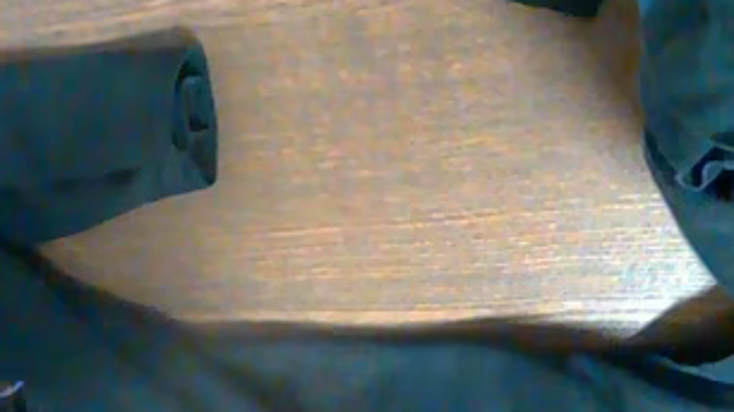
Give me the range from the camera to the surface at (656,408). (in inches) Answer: Roughly 13.2 in from the viewpoint.
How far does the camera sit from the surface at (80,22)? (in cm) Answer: Roughly 37.4 cm.
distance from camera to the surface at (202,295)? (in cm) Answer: I'd estimate 38.9 cm.
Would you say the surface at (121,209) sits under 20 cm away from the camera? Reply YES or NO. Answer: NO
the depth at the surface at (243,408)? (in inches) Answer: 14.9 in, roughly.
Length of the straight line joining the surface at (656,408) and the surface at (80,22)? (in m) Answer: About 0.317 m apart.
